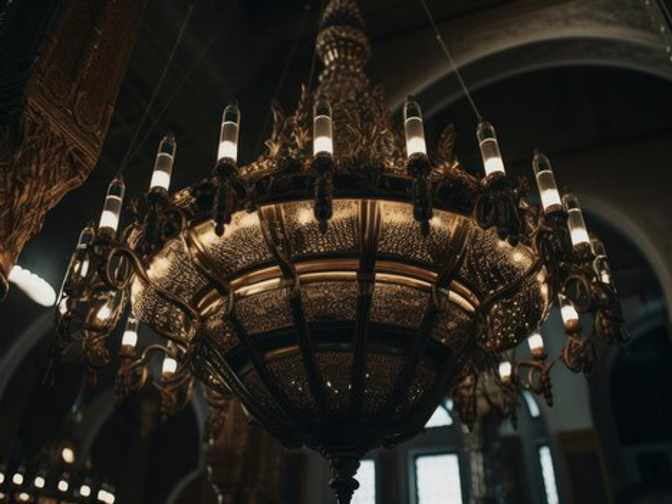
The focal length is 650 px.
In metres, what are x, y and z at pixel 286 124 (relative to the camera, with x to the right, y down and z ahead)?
(-0.24, -0.62, 3.11)

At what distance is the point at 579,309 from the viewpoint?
2.65m

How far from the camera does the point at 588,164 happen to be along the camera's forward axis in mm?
7454

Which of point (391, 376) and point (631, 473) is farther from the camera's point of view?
point (631, 473)

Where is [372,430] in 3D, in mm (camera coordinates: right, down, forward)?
(157, 764, 2768)

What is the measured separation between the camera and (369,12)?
6.33 meters

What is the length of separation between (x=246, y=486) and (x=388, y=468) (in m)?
5.51

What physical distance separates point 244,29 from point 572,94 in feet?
12.1

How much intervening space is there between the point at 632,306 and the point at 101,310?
9005 mm

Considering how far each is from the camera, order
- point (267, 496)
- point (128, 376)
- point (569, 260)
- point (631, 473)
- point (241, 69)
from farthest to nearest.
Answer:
1. point (631, 473)
2. point (241, 69)
3. point (267, 496)
4. point (128, 376)
5. point (569, 260)

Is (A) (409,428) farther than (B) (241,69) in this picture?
No

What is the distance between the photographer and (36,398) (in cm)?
1004

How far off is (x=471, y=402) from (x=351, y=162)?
1.66 meters

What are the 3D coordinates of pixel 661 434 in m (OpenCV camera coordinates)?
(5.77, 3.24, 11.48)

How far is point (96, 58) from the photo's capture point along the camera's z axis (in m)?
3.20

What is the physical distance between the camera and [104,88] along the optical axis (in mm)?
3194

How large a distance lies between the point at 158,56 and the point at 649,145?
5417 mm

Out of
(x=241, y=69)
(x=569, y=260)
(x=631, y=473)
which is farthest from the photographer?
(x=631, y=473)

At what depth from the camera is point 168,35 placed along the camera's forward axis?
5.72 metres

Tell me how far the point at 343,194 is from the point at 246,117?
4282mm

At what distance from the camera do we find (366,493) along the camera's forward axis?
9.71 m

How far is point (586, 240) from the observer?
285cm
